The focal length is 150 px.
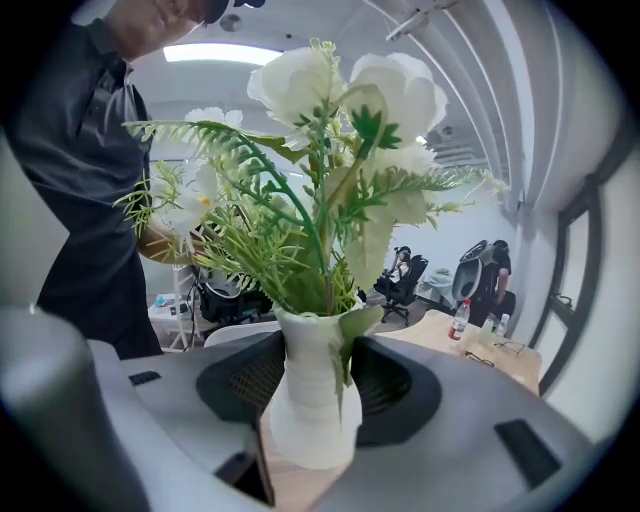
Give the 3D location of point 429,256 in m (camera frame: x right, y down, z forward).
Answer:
(2.185, -0.055, 2.650)

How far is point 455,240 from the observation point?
2.21 metres

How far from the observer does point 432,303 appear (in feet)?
8.46

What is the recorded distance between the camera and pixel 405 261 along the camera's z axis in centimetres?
206.9

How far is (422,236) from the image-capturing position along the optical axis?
2.78 metres

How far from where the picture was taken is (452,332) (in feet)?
1.69

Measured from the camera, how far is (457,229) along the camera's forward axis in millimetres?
2172

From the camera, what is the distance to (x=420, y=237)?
9.247 ft

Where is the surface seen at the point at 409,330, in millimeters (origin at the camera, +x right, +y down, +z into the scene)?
(457, 365, 669)

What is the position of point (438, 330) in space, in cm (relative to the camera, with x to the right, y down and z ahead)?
(63.2, 38.1, 64.5)

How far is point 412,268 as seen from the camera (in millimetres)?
1926

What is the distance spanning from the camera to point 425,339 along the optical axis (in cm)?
57.8
